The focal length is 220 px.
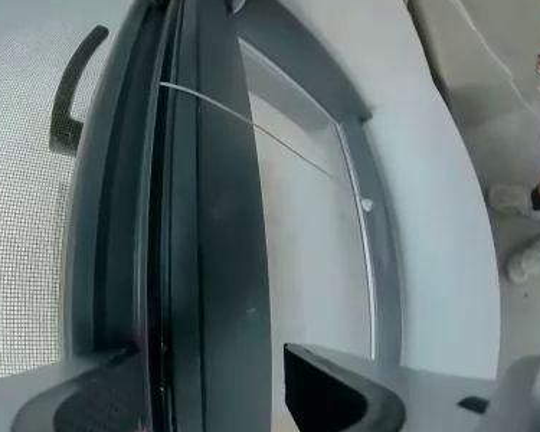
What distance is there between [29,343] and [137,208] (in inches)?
4.69

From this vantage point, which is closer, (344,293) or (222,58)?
(222,58)

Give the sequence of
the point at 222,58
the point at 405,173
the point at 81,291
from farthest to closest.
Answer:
the point at 405,173 → the point at 222,58 → the point at 81,291

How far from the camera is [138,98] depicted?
0.125 metres

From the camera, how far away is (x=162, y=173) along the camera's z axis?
0.122m

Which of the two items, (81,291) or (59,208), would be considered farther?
(59,208)

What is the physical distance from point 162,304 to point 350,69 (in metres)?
0.720

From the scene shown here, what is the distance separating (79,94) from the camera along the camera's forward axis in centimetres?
11.8

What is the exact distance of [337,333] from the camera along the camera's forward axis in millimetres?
434

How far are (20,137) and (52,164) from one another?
0.037 m

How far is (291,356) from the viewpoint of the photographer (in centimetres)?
10.0

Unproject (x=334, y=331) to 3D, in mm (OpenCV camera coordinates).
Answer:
(146, 237, 426)

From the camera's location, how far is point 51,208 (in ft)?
0.339

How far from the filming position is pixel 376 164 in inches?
27.18

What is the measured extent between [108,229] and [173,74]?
0.132 m

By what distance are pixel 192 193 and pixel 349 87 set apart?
0.688m

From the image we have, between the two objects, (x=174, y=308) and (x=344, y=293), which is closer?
(x=174, y=308)

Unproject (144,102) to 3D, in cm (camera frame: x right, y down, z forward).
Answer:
(-8.1, -8.1, 12.7)

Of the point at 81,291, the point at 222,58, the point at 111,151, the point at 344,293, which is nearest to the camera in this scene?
the point at 81,291

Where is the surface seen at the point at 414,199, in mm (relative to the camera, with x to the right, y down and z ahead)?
(424, -56, 622)

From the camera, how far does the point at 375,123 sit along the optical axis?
2.346ft

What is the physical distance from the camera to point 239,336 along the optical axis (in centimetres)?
12.5

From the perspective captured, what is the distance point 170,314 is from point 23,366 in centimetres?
11.3
